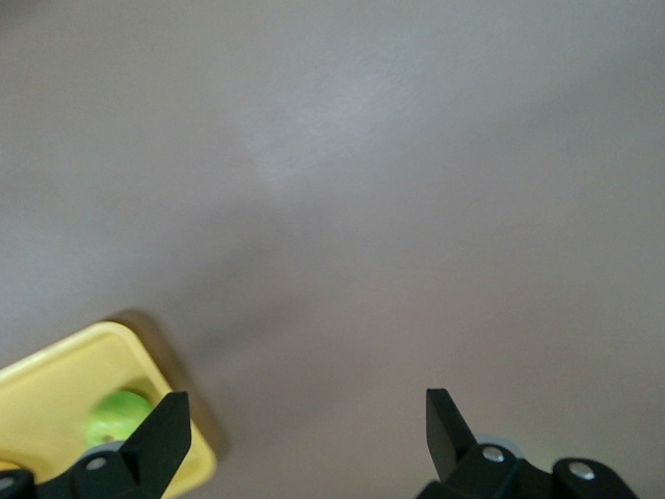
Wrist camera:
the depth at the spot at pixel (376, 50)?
50.1cm
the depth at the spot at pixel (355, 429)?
60.5cm
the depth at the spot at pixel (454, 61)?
51.6cm
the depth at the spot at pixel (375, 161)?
52.9cm
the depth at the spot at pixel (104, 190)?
49.6cm
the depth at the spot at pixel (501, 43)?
51.8cm
